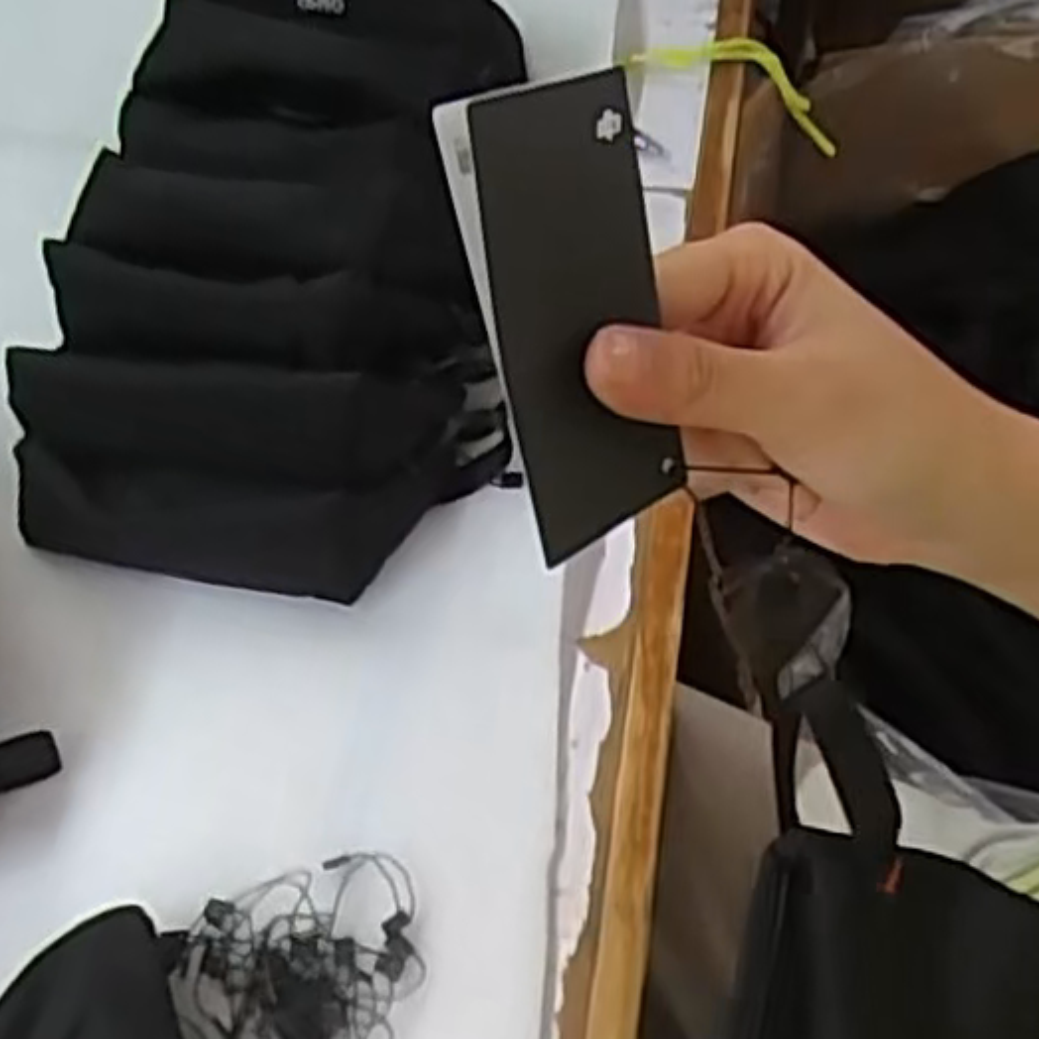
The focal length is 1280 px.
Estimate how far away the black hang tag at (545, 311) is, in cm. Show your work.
Opposite edges: (526, 85), (615, 530)
Physical span ≈ 8.9 cm
Span in pixels = √((615 − 526)² + (530 − 85)²) = 454 px
Distance from the camera = focal length × physical span ÷ span in pixels = 1280 × 8.9 ÷ 454 = 25.1 cm
